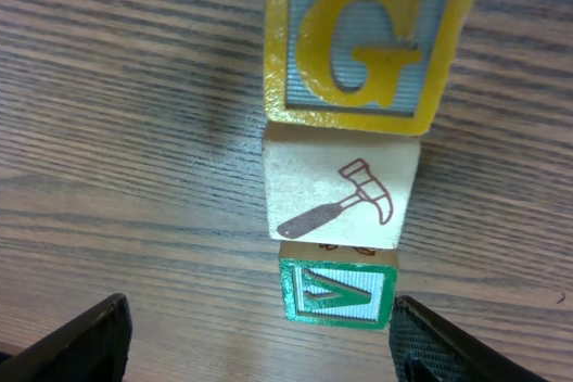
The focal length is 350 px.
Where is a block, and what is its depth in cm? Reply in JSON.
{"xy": [361, 45], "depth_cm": 5.4}
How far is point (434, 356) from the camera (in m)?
0.072
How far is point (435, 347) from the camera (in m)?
0.072
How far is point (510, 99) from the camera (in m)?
0.083
